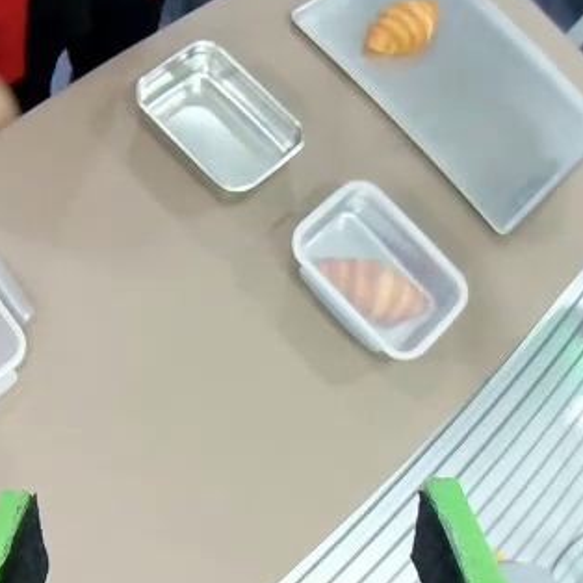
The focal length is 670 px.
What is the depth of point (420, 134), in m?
0.835
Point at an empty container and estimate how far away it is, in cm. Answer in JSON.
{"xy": [221, 116], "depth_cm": 79.6}
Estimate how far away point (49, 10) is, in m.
0.732
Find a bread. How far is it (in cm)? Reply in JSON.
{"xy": [400, 26], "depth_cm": 83.0}
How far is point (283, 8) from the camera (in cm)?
85.9
